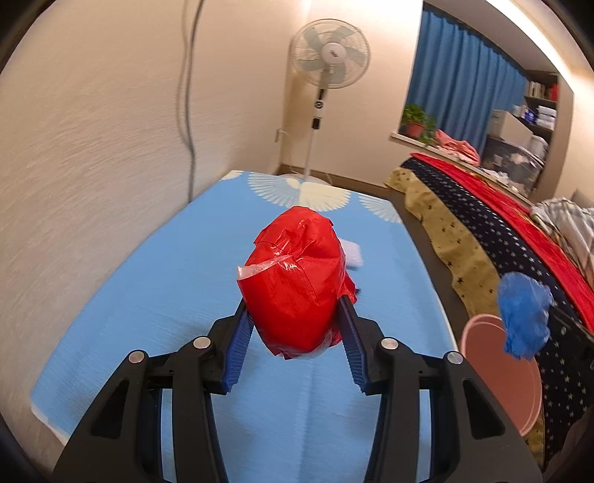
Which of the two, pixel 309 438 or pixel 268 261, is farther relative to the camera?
pixel 309 438

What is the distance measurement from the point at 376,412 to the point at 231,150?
0.65 meters

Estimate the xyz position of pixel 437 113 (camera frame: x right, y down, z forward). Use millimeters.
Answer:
(1429, -1313, 1724)

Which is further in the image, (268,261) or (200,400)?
(268,261)

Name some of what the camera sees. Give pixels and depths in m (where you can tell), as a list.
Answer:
- pink basin (496, 368)
- crumpled red plastic wad (297, 282): 0.104 m
- blue bag (522, 316)
- light blue mattress (148, 316): 0.211 m

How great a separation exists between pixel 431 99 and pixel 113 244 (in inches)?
101.11

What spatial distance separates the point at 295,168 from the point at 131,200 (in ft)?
4.69

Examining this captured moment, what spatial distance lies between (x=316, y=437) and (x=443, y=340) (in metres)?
0.20

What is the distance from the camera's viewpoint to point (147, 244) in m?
0.30

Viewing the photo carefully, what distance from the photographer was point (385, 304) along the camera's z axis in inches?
11.65

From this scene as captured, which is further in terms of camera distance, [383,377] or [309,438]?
[309,438]

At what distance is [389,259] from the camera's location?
389 mm

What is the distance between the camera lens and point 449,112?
1674 mm

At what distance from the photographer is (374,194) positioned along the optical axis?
163.7cm

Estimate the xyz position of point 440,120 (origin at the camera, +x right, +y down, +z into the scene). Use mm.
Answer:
(1461, -1239, 1753)

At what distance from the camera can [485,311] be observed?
39.5 cm

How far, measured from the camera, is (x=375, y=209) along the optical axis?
55.0 centimetres

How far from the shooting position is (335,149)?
4.954 feet
